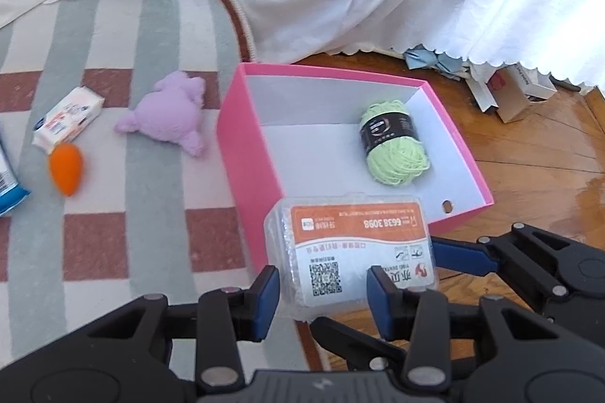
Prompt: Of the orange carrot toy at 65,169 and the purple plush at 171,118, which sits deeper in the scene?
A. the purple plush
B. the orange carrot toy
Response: A

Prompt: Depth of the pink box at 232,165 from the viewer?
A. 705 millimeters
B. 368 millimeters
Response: B

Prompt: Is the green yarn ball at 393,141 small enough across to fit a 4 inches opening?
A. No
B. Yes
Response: B

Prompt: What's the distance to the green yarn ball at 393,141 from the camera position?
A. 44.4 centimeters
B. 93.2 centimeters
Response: A

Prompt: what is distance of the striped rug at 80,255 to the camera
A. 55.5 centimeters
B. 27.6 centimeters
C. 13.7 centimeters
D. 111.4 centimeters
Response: B

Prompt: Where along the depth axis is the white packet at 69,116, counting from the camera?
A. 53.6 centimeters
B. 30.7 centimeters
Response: B

